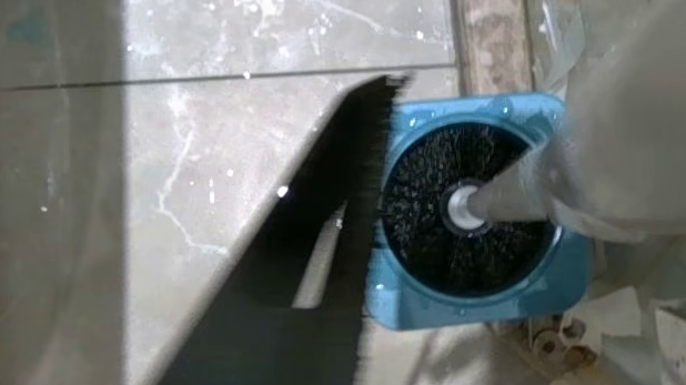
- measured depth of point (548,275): 0.311m
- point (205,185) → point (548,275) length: 0.252m
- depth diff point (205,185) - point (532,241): 0.169m
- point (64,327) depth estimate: 0.491m
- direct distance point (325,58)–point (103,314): 0.214m
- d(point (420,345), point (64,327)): 0.223m
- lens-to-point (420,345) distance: 0.483m
